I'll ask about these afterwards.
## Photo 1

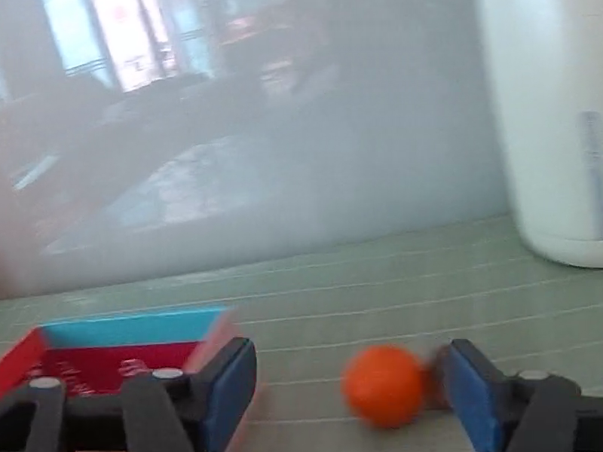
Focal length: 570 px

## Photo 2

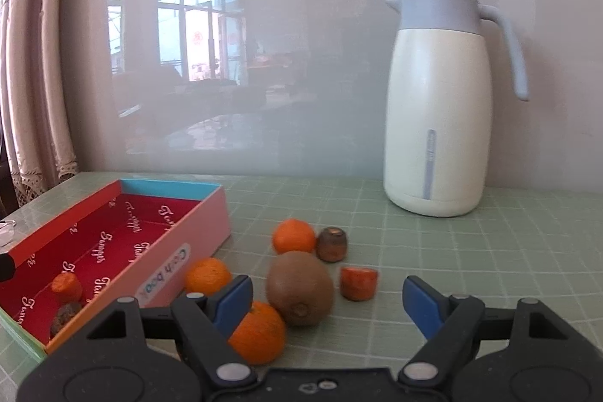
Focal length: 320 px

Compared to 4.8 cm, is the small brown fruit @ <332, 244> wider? nope
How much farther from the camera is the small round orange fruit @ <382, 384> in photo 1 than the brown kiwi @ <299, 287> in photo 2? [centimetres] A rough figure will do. 5 cm
